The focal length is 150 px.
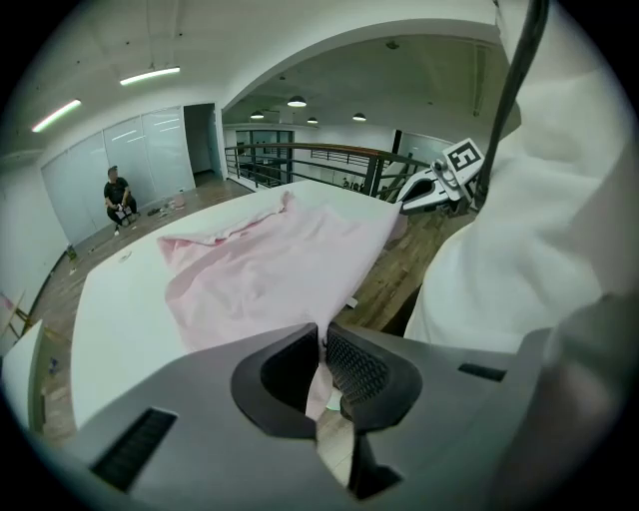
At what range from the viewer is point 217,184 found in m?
3.601

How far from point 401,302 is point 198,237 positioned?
1.401 meters

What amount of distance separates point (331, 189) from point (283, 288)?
0.720m

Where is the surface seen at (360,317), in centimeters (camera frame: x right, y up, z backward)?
(30.5, -49.8, -105.7)

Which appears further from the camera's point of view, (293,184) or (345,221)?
(293,184)

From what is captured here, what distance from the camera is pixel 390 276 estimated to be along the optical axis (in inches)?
54.06

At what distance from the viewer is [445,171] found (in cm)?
23.4

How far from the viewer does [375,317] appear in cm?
105.8

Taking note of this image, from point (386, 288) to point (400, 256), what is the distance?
1.812 ft

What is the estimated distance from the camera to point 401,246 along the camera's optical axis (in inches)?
69.76

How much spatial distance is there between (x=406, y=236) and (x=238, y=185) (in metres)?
3.955

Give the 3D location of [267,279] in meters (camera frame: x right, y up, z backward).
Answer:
(-0.086, -0.046, -0.235)

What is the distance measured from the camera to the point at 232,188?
10.746 feet

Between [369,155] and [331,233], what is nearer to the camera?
[331,233]

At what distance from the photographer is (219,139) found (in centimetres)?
329.1

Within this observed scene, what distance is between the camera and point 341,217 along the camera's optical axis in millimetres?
506

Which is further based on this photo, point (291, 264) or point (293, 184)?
point (293, 184)

